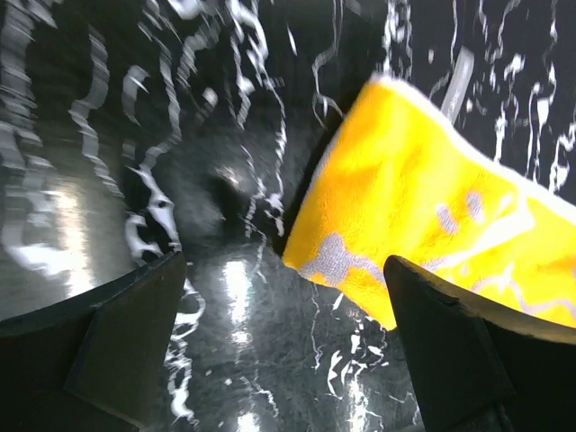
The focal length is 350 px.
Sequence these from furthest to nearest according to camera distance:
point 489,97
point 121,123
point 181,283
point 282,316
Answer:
1. point 489,97
2. point 282,316
3. point 121,123
4. point 181,283

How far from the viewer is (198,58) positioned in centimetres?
18.9

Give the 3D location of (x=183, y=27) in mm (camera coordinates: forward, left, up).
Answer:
(184, 56, 101)

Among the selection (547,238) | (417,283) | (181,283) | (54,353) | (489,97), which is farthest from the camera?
(547,238)

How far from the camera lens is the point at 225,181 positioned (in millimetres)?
204

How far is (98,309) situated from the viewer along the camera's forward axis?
85mm

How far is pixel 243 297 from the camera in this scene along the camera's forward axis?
21.9 cm

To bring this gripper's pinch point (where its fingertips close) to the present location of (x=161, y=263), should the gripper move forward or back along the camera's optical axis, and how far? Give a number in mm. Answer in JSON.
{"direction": "back", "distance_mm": 23}

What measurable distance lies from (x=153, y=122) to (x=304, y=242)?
0.344 ft

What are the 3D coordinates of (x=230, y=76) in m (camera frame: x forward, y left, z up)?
(0.196, 0.033, 0.080)

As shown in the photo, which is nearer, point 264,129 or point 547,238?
point 264,129

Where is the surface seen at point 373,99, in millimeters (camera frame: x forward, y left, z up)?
(203, -49, 70)

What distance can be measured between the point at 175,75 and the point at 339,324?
189 millimetres

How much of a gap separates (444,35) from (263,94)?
0.14 meters

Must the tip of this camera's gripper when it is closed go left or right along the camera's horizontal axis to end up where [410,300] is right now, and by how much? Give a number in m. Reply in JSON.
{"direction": "right", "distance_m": 0.044}

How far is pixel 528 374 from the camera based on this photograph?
6.2 cm

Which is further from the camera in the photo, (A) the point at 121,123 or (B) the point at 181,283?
(A) the point at 121,123

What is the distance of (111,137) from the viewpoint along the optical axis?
7.09 inches

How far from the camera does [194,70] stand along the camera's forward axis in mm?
189

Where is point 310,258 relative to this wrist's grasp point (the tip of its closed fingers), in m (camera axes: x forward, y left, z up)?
(0.045, -0.014, -0.002)

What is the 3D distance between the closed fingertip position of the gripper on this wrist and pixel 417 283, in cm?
5.5

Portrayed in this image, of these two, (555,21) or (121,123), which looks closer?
(121,123)

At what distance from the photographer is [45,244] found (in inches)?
6.97

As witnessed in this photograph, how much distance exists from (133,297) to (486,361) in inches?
3.62

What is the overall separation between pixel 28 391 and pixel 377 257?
0.548 feet

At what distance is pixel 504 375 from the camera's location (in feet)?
0.23

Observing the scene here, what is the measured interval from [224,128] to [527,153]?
249mm
